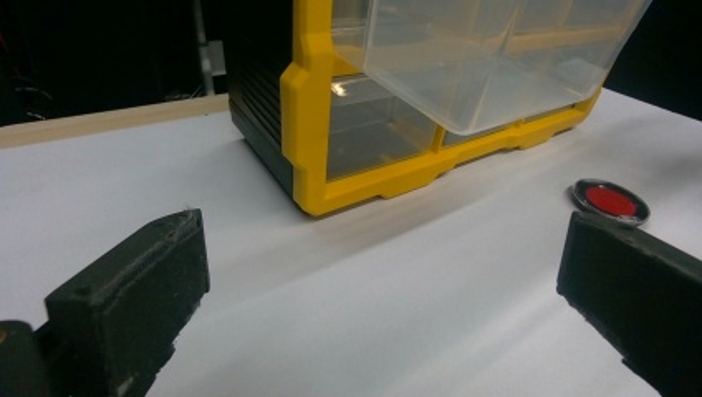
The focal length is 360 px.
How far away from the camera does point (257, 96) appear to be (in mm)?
278

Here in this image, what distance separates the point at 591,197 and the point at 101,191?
414mm

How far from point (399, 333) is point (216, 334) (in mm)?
104

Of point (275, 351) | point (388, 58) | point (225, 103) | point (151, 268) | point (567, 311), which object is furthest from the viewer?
point (225, 103)

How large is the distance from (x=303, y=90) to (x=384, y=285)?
133 mm

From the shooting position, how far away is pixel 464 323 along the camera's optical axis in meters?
0.218

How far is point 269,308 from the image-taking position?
21.5 cm

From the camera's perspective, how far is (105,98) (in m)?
1.292

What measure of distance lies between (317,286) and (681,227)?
1.052 ft

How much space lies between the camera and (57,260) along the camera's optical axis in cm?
22.9

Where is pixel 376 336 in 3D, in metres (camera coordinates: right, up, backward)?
(0.015, -0.080, -0.207)

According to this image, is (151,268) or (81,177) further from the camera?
(81,177)

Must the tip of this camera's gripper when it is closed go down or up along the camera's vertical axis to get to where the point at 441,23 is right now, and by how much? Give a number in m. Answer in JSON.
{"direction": "up", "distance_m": 0.080}

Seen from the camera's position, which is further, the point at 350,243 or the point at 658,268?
the point at 350,243

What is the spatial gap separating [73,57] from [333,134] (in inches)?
53.70

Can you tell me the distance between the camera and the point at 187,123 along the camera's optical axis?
1.225 ft

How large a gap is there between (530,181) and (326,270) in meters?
0.226

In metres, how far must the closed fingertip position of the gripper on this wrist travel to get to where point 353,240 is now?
0.153

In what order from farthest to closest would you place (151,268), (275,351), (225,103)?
1. (225,103)
2. (275,351)
3. (151,268)

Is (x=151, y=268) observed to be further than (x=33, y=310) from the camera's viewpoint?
No

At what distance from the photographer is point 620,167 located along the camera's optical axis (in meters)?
0.380

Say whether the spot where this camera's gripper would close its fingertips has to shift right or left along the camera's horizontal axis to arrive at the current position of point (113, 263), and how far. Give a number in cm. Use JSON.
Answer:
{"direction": "left", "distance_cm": 5.1}

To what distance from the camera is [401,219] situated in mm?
287

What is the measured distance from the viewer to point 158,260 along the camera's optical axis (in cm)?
6.7

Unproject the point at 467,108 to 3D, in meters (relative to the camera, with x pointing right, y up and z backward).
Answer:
(0.049, 0.038, -0.150)

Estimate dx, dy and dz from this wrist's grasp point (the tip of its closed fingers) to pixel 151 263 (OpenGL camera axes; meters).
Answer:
(-0.046, -0.004, 0.048)

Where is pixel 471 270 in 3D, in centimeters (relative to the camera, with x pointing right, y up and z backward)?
(8.4, -5.0, -25.1)
